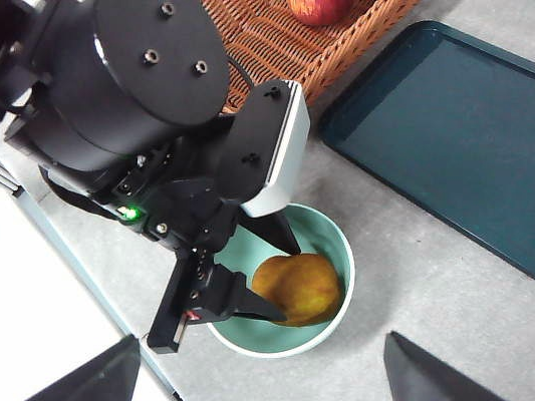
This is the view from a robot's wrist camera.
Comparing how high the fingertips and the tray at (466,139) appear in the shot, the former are lower.
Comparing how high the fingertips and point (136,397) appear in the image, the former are higher.
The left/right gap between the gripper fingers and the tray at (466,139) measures 7 in right.
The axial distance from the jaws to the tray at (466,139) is 11 in.
